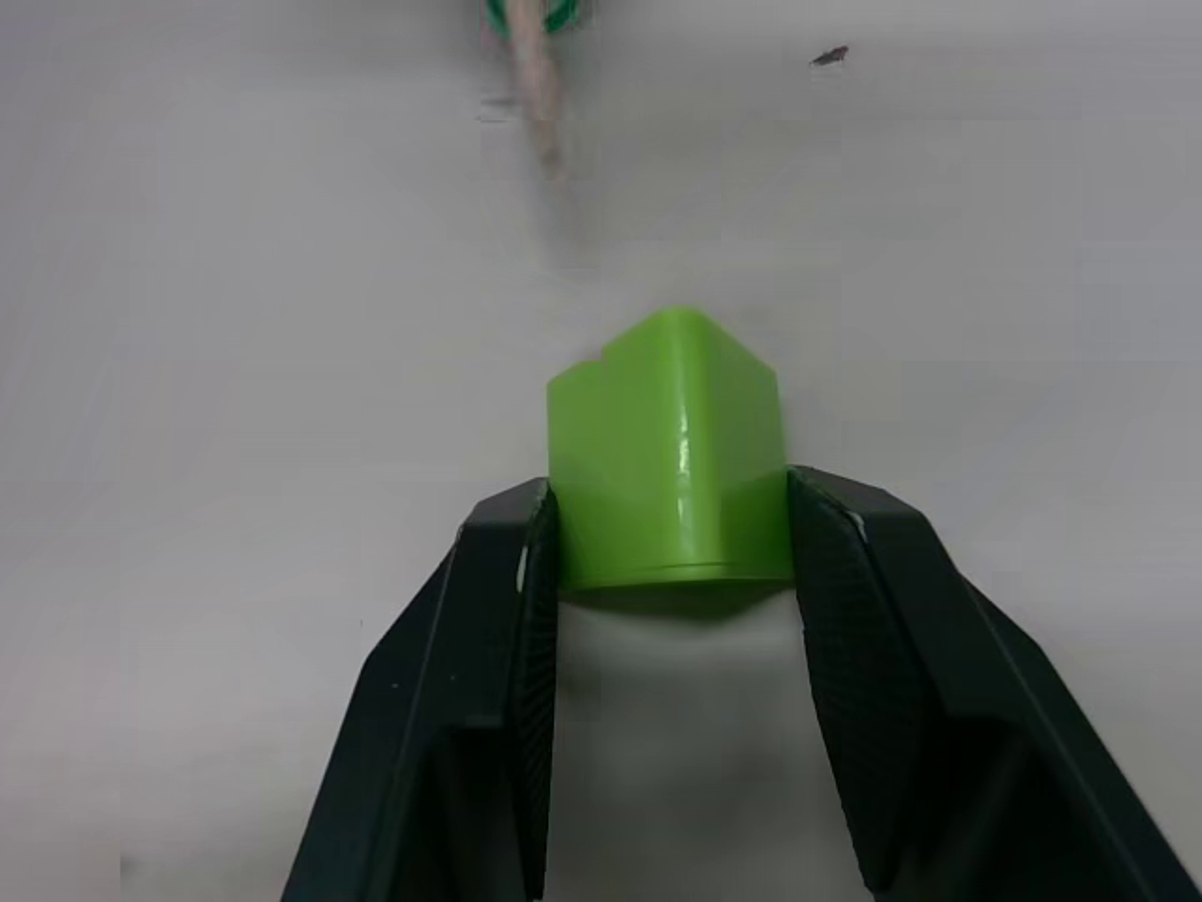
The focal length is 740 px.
A gripper closing on the light green block needs an opening of about 30 millimeters.
Looking through the camera, the light green block is about 82 millimeters away.
